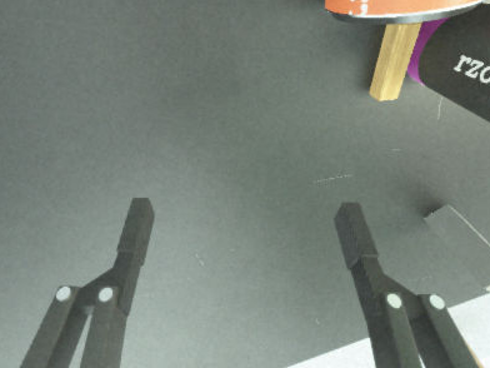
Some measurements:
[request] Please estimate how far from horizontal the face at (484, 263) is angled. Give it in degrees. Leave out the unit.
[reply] 90
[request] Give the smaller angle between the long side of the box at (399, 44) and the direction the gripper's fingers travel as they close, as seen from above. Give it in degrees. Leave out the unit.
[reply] 84
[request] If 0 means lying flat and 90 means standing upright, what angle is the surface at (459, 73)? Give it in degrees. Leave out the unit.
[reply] 90
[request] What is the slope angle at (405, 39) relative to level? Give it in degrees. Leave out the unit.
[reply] 0
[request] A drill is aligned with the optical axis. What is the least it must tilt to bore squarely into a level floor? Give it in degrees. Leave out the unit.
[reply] 42
